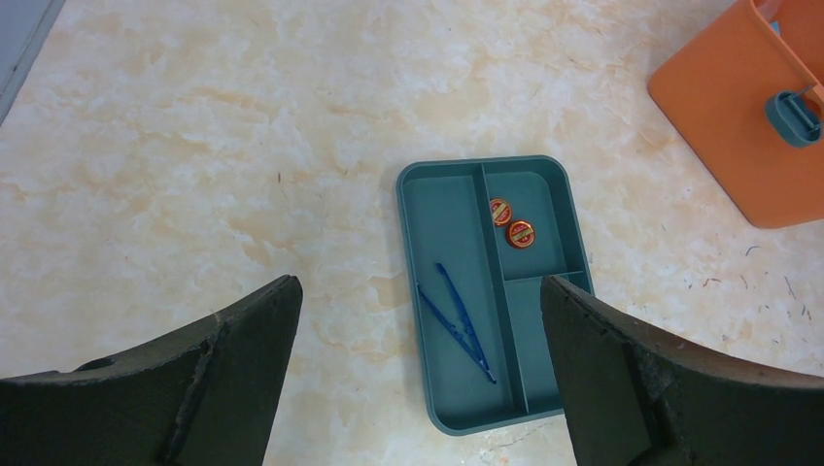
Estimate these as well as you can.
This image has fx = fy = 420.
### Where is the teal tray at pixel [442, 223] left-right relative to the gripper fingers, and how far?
2.0 cm right

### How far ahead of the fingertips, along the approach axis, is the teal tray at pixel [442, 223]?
16.4 cm

